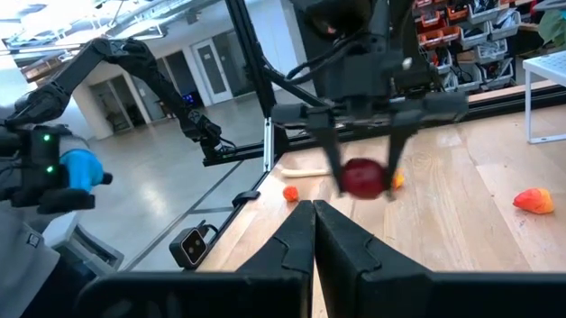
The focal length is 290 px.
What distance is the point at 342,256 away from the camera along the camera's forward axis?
0.07m

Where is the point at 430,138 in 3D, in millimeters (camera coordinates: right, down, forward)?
(314, -44, 616)

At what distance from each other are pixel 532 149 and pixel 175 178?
144.15 inches

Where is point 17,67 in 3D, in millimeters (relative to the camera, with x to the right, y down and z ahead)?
(-4314, -1493, 4671)

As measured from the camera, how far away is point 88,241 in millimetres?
1207

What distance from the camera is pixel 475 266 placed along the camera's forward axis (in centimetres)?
30.0

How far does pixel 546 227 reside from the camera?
1.041ft

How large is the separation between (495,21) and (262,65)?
1.92 metres

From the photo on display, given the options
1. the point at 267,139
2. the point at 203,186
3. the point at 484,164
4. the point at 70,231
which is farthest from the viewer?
the point at 203,186

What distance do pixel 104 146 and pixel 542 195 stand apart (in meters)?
6.00

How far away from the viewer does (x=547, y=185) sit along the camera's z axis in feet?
1.24

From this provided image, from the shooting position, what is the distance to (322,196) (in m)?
0.54

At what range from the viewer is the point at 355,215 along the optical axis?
0.45 meters

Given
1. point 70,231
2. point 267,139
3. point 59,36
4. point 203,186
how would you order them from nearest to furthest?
point 267,139 → point 70,231 → point 203,186 → point 59,36

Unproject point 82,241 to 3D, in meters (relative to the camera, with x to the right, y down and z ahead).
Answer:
(-0.834, 0.345, 1.188)

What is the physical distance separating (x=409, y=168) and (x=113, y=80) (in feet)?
18.10

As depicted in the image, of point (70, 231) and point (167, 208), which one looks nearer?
point (70, 231)

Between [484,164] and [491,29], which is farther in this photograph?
[491,29]

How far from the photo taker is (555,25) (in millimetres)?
478

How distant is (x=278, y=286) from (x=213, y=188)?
10.049 ft

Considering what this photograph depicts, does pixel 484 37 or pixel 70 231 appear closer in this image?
pixel 70 231

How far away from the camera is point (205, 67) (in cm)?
497.5

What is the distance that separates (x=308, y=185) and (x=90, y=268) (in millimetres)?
991
